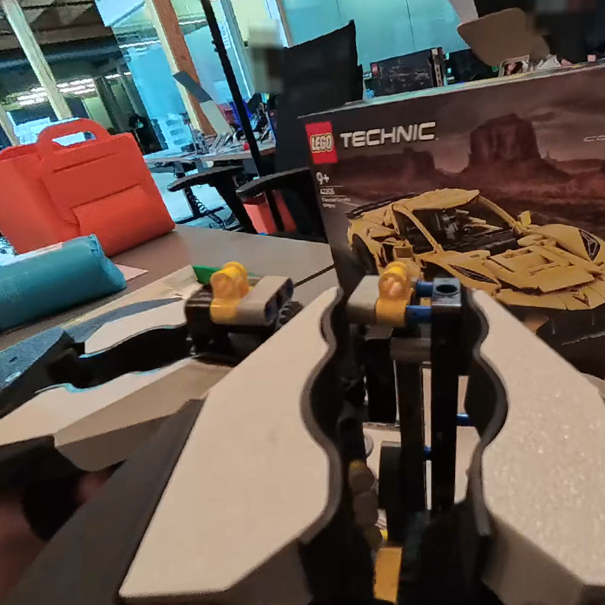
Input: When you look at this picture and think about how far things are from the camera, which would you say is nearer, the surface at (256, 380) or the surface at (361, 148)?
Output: the surface at (256, 380)
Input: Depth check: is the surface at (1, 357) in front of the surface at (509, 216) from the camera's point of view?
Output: yes
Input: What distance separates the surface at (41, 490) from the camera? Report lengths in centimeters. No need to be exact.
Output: 18 centimeters
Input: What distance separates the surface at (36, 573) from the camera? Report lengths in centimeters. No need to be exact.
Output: 7 centimeters
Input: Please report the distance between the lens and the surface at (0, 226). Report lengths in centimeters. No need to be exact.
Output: 159 centimeters
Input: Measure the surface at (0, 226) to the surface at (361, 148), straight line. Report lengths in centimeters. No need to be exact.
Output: 137 centimeters
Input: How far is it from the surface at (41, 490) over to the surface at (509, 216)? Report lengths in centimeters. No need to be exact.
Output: 36 centimeters
